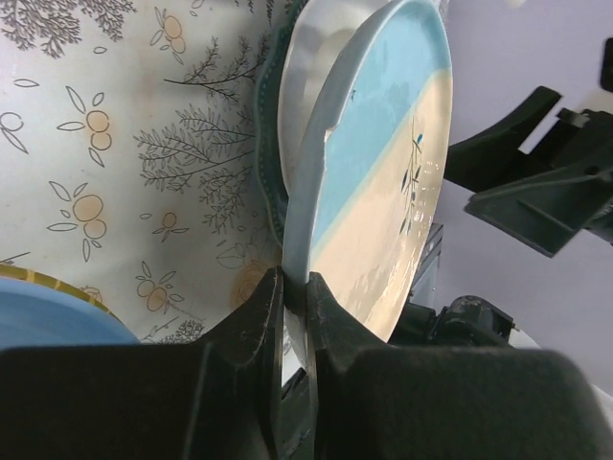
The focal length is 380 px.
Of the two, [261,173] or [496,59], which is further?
[496,59]

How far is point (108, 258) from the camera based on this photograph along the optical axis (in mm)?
170

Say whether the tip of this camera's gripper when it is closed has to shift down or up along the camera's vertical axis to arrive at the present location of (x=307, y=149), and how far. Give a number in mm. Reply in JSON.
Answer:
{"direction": "up", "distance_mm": 45}

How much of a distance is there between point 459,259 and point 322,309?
70.7 centimetres

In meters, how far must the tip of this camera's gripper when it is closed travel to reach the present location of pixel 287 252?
0.025

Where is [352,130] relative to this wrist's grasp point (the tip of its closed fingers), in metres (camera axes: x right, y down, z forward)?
(0.024, -0.061, 0.008)

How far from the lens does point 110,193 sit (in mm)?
166

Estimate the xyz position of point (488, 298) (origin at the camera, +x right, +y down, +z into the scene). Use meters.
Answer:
(0.371, 0.127, 0.733)

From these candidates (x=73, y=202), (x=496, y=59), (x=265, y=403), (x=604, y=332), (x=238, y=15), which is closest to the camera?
(x=265, y=403)

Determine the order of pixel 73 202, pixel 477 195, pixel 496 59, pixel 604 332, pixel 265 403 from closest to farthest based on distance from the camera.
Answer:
pixel 265 403 < pixel 73 202 < pixel 477 195 < pixel 496 59 < pixel 604 332

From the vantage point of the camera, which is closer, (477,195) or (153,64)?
(153,64)

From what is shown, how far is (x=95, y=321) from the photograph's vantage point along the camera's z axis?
4.78 inches

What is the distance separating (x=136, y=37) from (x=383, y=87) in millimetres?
113

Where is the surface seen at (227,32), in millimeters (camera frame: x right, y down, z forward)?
(-40, -112, 207)

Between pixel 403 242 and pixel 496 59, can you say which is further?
pixel 496 59

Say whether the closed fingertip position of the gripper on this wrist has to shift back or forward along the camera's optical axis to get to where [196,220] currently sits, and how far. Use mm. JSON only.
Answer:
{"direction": "forward", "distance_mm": 61}

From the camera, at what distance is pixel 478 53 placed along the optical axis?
583mm

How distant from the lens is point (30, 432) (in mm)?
29

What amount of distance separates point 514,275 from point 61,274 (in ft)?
2.408

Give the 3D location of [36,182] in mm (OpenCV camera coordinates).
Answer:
(-99, -19, 141)

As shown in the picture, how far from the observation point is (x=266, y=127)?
0.209 m

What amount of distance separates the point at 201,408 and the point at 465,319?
1.485 ft

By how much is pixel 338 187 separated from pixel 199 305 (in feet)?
0.387

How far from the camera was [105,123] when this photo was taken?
0.159 m

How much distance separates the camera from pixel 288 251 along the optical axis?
127mm

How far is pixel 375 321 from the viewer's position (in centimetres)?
23.8

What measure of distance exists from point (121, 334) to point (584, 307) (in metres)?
0.766
